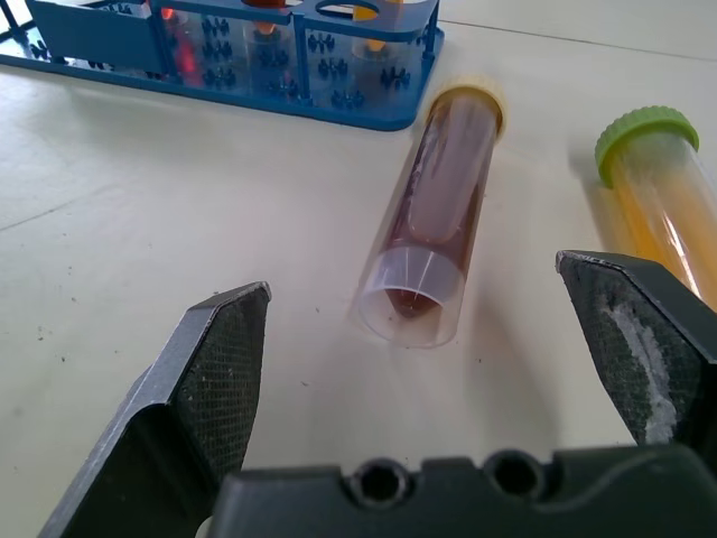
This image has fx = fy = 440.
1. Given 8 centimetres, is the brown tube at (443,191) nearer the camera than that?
nope
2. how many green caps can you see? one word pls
One
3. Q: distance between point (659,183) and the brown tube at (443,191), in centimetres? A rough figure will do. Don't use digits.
eight centimetres
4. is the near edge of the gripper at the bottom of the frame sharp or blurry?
Slightly blurry
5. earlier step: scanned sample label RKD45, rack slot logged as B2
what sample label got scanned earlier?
Label RKD45
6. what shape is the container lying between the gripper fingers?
It's a long cylinder with a conical tip inside its open-skirted base.
